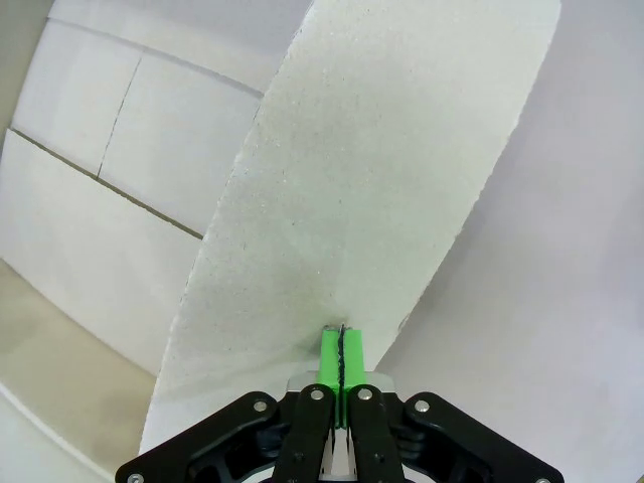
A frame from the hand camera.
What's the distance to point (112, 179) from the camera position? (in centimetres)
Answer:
Estimated at 21.6 centimeters.
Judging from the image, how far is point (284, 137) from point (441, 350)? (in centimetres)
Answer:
~17.0 centimeters
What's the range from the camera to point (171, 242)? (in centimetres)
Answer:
Close to 22.1 centimeters.
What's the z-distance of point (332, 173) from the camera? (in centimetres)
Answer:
I'd say 12.0 centimeters.
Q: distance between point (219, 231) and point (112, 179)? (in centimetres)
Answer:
~14.9 centimeters
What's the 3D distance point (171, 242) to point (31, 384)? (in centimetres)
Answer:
Around 14.5 centimeters.
